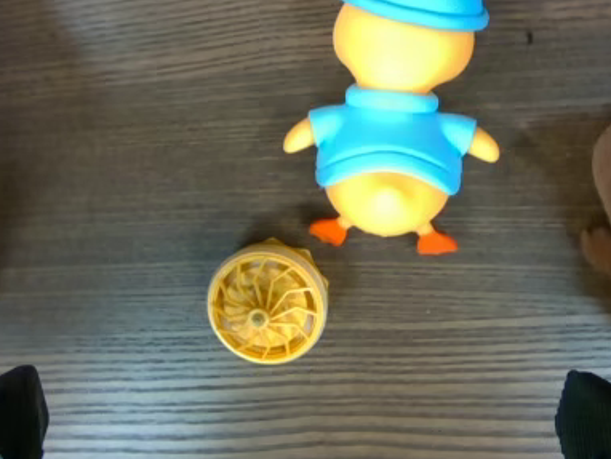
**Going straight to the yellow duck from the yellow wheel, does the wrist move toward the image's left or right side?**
right

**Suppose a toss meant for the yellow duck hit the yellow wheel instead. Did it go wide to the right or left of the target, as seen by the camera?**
left

